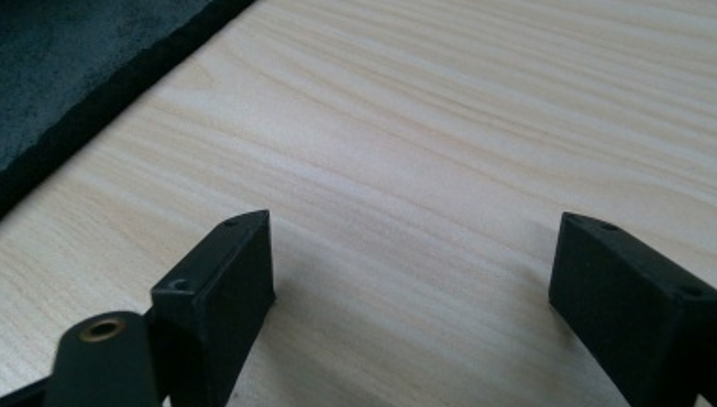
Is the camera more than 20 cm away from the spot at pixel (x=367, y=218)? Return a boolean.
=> false
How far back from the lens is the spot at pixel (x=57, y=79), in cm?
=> roughly 14.5 cm
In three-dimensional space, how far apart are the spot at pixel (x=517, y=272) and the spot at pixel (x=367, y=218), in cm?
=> roughly 4.3 cm
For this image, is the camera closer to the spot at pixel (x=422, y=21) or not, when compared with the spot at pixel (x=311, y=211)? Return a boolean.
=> false
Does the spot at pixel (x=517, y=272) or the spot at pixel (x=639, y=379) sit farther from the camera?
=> the spot at pixel (x=517, y=272)
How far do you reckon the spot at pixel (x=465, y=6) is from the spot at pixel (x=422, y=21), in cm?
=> roughly 2.0 cm
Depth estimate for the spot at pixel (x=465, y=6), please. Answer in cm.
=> roughly 16.3 cm
